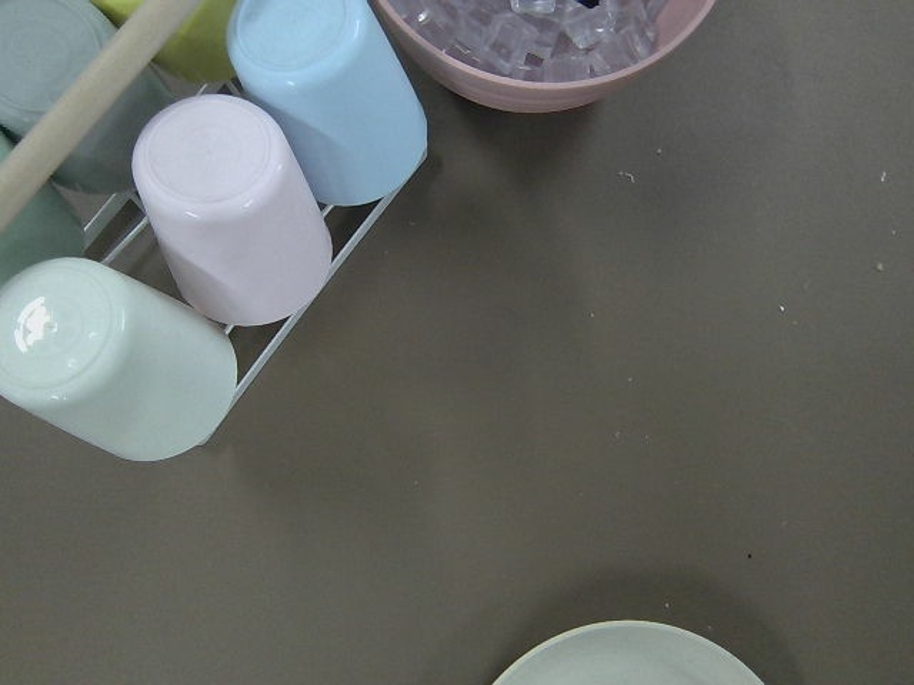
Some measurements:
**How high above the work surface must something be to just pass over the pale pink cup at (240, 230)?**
0.163 m

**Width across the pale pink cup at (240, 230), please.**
0.061 m

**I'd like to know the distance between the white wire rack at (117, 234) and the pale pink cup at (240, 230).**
0.197 m

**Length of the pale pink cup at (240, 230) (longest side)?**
0.100 m

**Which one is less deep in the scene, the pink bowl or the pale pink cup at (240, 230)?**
the pale pink cup

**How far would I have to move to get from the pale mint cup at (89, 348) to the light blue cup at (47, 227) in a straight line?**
0.093 m

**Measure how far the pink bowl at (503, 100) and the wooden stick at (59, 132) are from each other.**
0.209 m

